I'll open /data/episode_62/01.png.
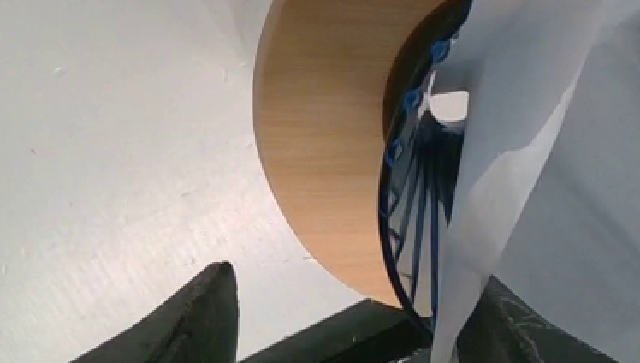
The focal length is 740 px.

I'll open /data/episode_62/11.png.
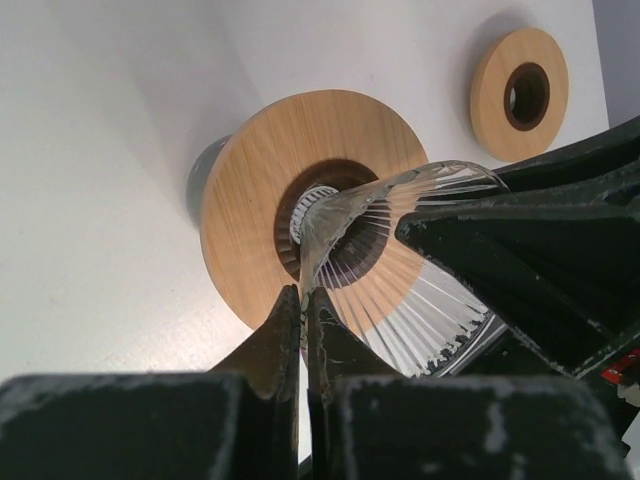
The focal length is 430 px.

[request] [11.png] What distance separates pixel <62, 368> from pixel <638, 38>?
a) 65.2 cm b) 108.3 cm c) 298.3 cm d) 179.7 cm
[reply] a
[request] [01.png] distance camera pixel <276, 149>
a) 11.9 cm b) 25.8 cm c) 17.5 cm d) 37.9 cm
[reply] c
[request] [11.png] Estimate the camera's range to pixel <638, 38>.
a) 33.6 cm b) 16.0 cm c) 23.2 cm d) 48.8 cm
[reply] d
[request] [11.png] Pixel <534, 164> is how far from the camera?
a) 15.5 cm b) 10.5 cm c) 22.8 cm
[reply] a
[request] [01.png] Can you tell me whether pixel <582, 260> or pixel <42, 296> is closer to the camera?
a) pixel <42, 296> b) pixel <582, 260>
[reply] b
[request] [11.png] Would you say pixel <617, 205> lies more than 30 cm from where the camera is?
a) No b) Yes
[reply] a
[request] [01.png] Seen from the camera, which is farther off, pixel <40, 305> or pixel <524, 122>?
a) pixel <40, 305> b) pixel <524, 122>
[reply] a
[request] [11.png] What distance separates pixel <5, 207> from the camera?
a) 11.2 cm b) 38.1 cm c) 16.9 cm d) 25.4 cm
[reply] d
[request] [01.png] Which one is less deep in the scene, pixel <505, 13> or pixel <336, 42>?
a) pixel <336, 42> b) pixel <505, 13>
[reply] b
